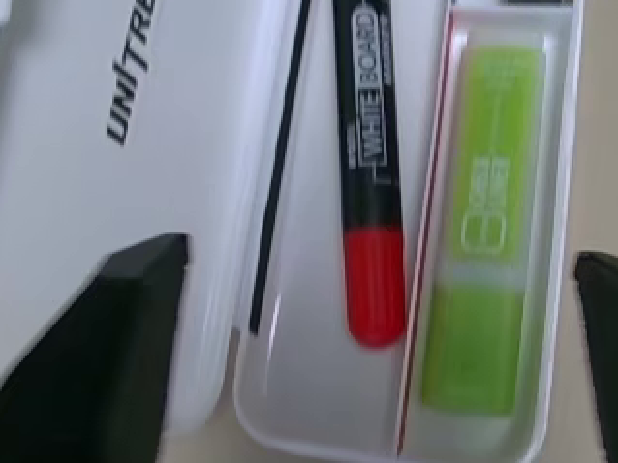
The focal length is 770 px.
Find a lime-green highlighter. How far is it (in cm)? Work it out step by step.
Pixel: (473, 345)
Edge pixels: (466, 411), (506, 45)
Span in pixels = √((506 - 466)² + (411 - 45)²) = 368 px
Actual span ≈ 10.7 cm
Depth = focal length × actual span / span in pixels = 770 × 10.7 / 368 = 22.4 cm
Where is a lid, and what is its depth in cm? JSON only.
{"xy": [128, 35], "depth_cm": 20.4}
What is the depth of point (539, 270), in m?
0.216
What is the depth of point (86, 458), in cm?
7.9
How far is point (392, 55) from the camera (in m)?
0.235
